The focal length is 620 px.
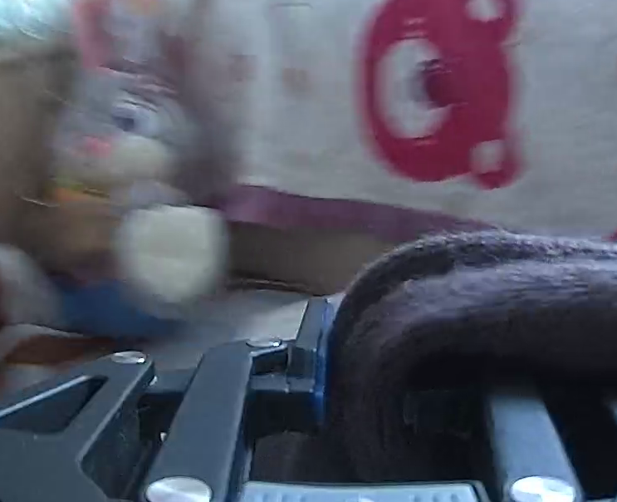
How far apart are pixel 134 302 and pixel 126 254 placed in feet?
0.183

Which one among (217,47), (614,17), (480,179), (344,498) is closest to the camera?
(344,498)

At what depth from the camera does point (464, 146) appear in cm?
68.5

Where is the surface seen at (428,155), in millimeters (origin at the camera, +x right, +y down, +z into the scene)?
(141, -113, 716)

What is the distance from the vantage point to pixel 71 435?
81 mm

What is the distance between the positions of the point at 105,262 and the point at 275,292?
283 mm

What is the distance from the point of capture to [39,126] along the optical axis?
2.713ft

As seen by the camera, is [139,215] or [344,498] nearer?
[344,498]

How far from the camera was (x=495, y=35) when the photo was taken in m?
0.631

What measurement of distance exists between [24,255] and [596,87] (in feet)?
2.369

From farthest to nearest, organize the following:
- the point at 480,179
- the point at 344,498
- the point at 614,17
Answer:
1. the point at 480,179
2. the point at 614,17
3. the point at 344,498

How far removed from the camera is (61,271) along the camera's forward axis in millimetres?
731

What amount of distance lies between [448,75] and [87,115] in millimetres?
500

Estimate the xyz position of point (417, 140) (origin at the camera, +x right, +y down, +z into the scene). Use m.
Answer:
(0.129, -0.131, 0.719)

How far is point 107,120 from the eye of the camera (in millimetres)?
807

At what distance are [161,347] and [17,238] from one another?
28.4 centimetres

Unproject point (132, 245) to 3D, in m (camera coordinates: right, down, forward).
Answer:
(-0.207, -0.005, 0.708)

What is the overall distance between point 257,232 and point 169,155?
177 millimetres

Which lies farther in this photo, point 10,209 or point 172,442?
point 10,209

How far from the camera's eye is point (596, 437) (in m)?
0.080

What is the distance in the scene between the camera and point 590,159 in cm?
59.6

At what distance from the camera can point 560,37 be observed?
58.6cm

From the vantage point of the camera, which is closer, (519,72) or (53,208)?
(519,72)
